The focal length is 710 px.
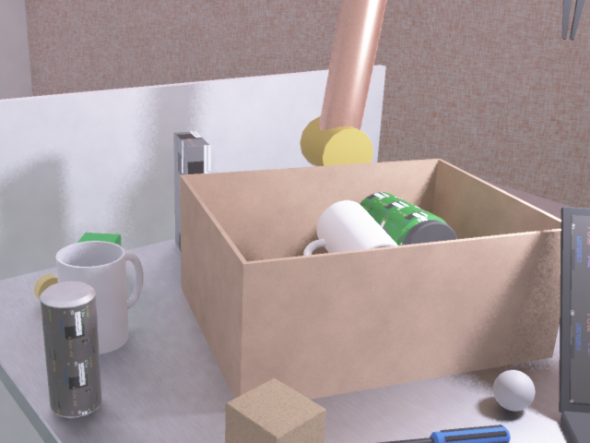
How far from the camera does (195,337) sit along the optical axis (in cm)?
88.1

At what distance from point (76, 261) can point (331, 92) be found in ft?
1.493

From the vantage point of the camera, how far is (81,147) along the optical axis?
4.273 ft

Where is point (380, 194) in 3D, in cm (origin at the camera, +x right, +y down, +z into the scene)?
(12.0, -3.9, 100.4)

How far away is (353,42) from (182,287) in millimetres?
431

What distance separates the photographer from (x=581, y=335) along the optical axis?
76.7cm

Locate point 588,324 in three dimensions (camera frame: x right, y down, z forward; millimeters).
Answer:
(314, 110, 769)

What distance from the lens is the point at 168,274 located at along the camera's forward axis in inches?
41.24

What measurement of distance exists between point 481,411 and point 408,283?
6.23 inches

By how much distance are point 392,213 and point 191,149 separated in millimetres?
307

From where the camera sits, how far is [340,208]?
899 mm

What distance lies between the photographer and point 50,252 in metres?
1.325

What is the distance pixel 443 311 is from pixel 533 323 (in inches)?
5.14

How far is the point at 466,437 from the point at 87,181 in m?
0.896

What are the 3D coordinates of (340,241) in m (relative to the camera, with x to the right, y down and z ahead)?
(0.055, 0.024, 0.857)

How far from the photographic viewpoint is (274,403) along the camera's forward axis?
2.028 ft

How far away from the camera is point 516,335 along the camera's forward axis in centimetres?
84.6

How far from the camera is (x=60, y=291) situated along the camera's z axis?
69.0cm
